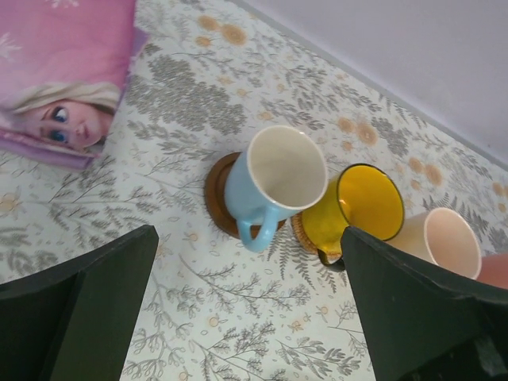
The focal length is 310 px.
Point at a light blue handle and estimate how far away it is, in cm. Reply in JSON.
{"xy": [256, 245], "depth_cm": 26.3}
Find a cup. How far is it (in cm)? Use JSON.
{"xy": [278, 178], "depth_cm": 35.0}
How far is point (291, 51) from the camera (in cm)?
49.8
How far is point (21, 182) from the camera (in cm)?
28.7
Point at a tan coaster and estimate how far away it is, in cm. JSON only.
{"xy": [305, 242], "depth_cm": 37.8}
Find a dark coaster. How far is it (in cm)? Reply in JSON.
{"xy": [217, 176], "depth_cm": 35.8}
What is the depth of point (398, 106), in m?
0.56
